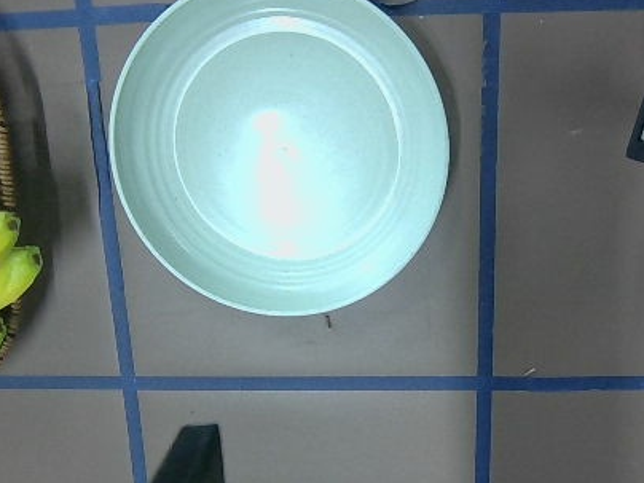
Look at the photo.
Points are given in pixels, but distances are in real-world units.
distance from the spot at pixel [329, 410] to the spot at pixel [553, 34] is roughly 277 mm
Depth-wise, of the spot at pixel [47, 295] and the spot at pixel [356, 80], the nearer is the spot at pixel [356, 80].
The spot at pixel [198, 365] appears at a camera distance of 504 mm.
